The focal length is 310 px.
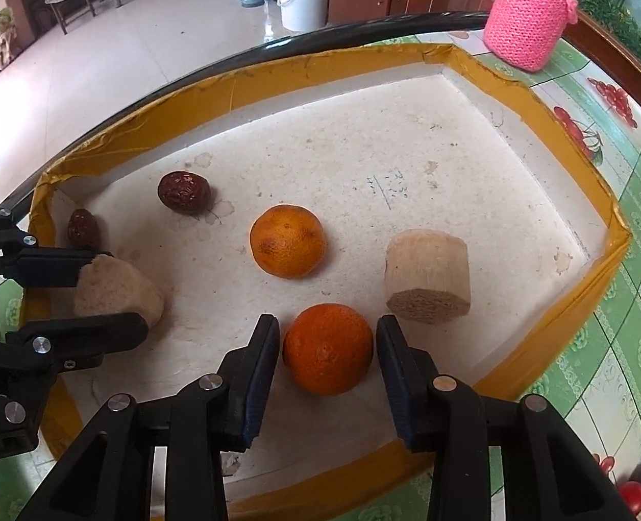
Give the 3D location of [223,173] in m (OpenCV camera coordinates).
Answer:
(-0.054, -0.048, 0.163)

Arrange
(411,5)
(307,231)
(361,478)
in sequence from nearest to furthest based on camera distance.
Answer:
(361,478)
(307,231)
(411,5)

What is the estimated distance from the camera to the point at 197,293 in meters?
0.14

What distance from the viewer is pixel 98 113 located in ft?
3.96

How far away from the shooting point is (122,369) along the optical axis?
122 millimetres

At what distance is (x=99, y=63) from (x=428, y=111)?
2320 mm

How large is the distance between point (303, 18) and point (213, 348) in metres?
1.83

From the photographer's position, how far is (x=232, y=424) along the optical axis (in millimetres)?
69

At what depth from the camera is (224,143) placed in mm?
170

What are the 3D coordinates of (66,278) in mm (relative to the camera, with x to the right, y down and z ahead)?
(-114, 10, 107)

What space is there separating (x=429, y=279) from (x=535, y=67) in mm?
287

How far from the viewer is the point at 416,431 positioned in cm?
6.6

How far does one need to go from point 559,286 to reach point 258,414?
16.9 centimetres

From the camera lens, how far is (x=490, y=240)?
0.501 feet

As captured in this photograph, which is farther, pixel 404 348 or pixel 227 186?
pixel 227 186

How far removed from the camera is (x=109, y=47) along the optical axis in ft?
4.84

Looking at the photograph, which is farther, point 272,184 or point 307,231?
point 272,184

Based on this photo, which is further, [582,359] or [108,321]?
[582,359]

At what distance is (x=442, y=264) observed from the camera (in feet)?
0.37

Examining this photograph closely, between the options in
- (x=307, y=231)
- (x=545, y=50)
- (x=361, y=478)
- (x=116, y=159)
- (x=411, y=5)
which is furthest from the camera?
(x=411, y=5)

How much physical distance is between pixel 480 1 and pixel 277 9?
1397 mm

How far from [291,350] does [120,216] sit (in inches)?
4.91

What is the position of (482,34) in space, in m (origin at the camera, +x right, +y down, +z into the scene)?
(0.182, -0.250, 0.249)
